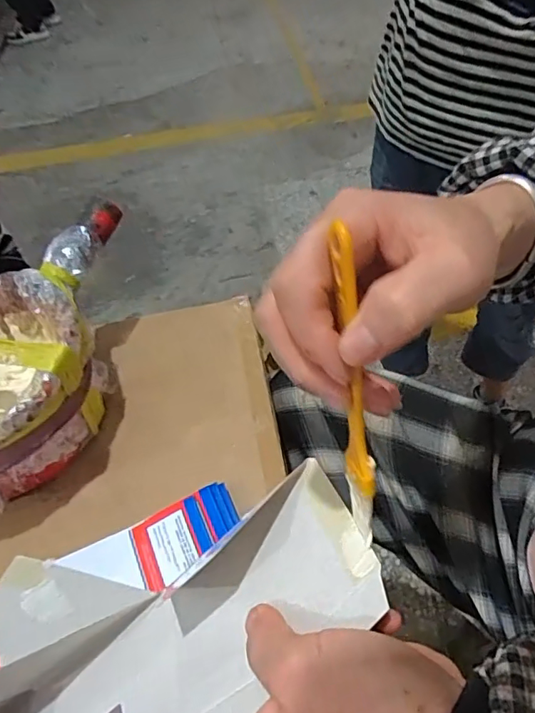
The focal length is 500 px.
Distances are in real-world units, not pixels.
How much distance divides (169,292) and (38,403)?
1.52 metres

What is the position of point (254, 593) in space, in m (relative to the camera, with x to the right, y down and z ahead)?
(-0.005, 0.120, 0.251)

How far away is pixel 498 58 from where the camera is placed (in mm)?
505

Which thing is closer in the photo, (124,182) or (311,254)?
(311,254)

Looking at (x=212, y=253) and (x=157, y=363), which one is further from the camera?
(x=212, y=253)

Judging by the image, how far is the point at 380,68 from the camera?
70.6cm

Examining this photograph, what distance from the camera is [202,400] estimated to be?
19.91 inches

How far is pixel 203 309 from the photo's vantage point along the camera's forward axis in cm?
59.2

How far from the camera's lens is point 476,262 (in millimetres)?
177

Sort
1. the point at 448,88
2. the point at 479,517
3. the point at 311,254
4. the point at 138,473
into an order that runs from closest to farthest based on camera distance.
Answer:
the point at 311,254 → the point at 479,517 → the point at 138,473 → the point at 448,88

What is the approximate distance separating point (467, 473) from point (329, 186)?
1978 millimetres

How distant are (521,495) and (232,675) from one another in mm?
270

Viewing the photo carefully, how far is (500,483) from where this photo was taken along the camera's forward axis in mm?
384

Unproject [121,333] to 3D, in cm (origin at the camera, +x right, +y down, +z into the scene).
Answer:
(-15.0, -2.2, 58.4)

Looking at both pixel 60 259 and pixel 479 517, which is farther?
pixel 60 259

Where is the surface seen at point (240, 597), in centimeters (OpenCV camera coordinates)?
(-1.2, 12.3, 25.4)

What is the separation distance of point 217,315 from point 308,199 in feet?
5.39

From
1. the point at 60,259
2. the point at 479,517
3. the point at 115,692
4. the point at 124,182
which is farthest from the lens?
the point at 124,182

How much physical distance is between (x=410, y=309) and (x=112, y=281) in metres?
1.82

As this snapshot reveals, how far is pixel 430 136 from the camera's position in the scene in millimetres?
624

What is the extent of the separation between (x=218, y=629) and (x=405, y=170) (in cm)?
67.7

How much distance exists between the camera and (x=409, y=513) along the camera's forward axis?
0.43m

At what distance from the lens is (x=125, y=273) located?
1.93m
